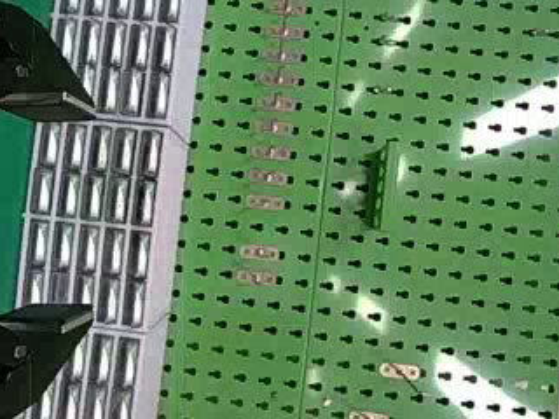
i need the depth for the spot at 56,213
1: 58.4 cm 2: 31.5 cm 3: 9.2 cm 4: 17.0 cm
1
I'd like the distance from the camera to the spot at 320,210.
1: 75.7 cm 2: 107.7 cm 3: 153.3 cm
1
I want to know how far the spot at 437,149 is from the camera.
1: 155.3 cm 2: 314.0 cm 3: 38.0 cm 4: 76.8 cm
4
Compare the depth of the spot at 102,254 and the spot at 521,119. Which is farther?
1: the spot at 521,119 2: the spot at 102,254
1
